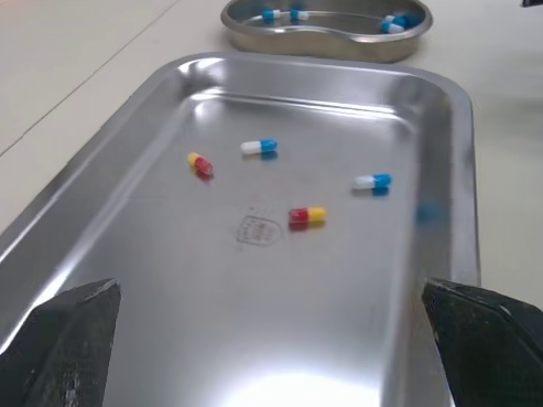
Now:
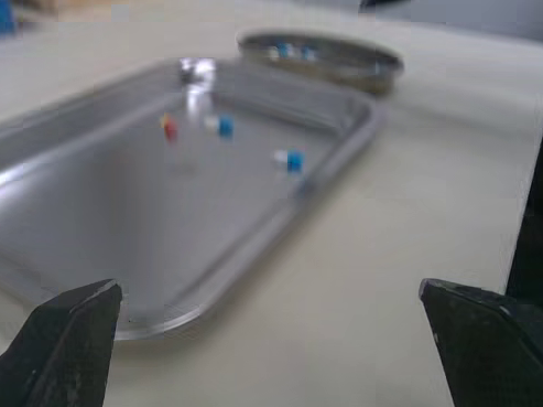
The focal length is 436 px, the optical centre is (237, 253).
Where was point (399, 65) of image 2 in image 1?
[425, 15]
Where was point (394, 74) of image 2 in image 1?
[423, 27]
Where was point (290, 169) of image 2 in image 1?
[382, 195]
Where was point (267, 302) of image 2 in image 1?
out of view
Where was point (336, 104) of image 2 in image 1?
[392, 88]
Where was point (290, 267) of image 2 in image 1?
hidden
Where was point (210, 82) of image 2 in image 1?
[221, 85]
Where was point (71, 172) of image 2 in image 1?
[114, 273]
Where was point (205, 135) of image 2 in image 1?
[250, 165]
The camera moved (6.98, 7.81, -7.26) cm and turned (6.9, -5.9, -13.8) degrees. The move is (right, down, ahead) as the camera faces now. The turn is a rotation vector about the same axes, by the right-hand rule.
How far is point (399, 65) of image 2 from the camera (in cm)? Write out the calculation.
Match in image 1: (425, 15)
Lens distortion: small
Corrected for the turn = (425, 15) rotated by (-6.9, 5.9, 13.8) degrees = (516, 124)
Disparity in x = 516 - 399 = 117 px
Pixels from centre = 516 - 237 = 279 px
Depth = (focal length · move right - pixels from centre · move ahead) / disparity = (436 · 6.98 - 279 · (-7.26)) / 117 = (3043.28 - (-2025.54)) / 117 = 5068.82 / 117 = 43.3 cm
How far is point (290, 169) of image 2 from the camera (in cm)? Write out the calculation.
Match in image 1: (382, 195)
Lens distortion: small
Corrected for the turn = (382, 195) rotated by (-6.9, 5.9, 13.8) degrees = (437, 289)
Disparity in x = 437 - 290 = 147 px
Pixels from centre = 437 - 237 = 200 px
Depth = (focal length · move right - pixels from centre · move ahead) / disparity = (436 · 6.98 - 200 · (-7.26)) / 147 = (3043.28 - (-1452)) / 147 = 4495.28 / 147 = 30.6 cm
